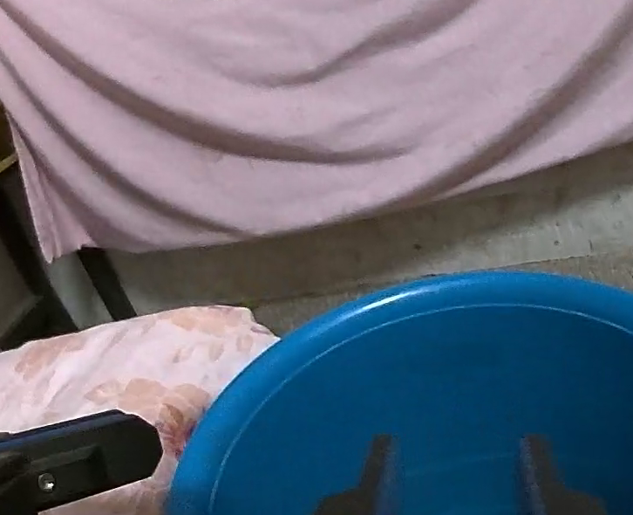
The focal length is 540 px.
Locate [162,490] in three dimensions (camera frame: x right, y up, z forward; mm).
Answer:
(-76, -104, 227)

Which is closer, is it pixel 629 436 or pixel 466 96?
pixel 629 436

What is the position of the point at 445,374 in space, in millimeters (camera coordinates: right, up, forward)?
(79, -73, 320)

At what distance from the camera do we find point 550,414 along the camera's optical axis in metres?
0.303

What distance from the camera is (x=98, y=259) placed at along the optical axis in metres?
1.332

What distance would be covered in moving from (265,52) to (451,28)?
322 millimetres

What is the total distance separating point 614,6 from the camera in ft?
2.237

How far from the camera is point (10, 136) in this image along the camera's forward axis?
107.6 centimetres

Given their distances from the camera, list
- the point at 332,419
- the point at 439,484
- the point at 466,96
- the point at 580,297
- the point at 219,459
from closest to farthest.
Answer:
the point at 219,459
the point at 580,297
the point at 332,419
the point at 439,484
the point at 466,96

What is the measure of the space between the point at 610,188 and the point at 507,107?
0.301 metres

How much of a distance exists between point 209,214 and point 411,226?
408mm

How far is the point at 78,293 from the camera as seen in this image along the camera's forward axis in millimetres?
1473

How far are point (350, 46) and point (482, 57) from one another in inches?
8.67

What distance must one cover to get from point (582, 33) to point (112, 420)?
0.844m

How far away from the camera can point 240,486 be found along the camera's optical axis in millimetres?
250

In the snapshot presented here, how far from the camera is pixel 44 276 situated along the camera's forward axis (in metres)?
1.469

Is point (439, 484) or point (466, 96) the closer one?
point (439, 484)

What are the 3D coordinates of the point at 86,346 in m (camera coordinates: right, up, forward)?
(-0.147, -0.051, 0.313)

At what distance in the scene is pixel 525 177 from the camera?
0.971 meters

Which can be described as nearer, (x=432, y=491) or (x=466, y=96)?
(x=432, y=491)

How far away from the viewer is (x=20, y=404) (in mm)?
301

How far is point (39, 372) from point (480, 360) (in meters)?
0.287

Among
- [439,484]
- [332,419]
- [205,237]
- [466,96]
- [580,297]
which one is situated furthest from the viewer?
[205,237]
